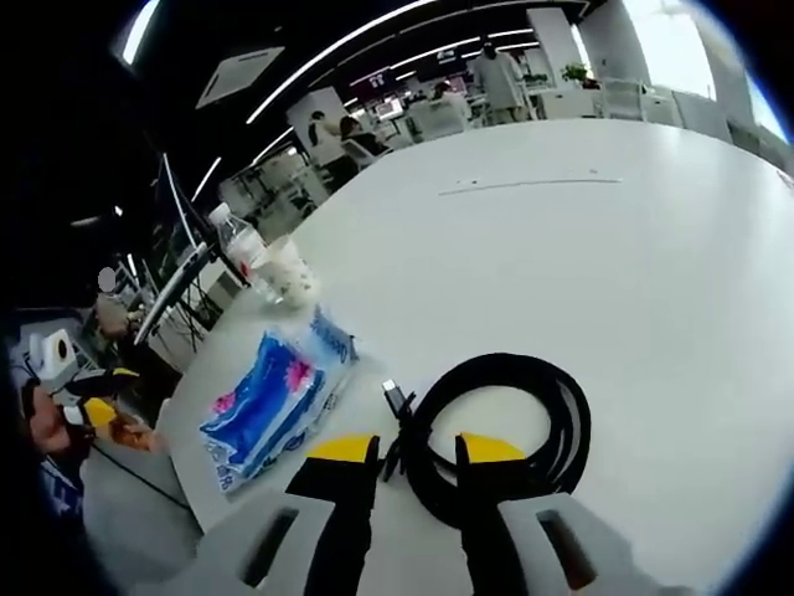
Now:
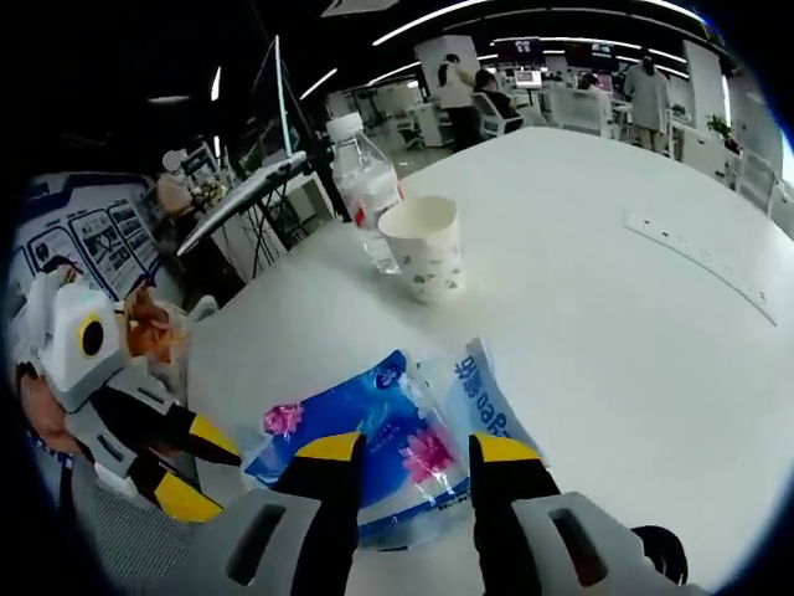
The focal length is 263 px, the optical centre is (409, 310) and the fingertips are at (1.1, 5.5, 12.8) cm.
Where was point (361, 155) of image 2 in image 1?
[233, 229]
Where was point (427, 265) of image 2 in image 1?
[282, 277]
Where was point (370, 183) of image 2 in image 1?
[243, 243]
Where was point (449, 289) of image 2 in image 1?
[306, 290]
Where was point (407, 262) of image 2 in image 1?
[273, 281]
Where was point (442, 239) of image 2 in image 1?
[284, 256]
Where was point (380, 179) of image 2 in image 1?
[248, 238]
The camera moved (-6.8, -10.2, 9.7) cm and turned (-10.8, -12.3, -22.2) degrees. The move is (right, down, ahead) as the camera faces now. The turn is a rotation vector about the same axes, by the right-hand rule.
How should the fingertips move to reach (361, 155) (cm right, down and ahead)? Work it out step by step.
In image 1: (233, 229)
Lens distortion: too large to triangulate
Depth ~ 20.1 cm
Right of the camera ~ -4.3 cm
Down from the camera ~ -13.8 cm
Offset = (right, down, depth) - fingertips = (-4.3, -13.8, 20.1) - (1.1, 5.5, 12.8) = (-5.4, -19.3, 7.3) cm
Between the fingers? no
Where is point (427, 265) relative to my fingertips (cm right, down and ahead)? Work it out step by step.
In image 1: (282, 277)
Lens distortion: too large to triangulate
Depth ~ 19.9 cm
Right of the camera = (x - centre x) * depth / focal length = (427 - 409) * 19.9 / 263 = 1.4 cm
Down from the camera = (y - centre y) * depth / focal length = (265 - 310) * 19.9 / 263 = -3.4 cm
Offset = (right, down, depth) - fingertips = (1.4, -3.4, 19.9) - (1.1, 5.5, 12.8) = (0.3, -8.9, 7.1) cm
Between the fingers? no
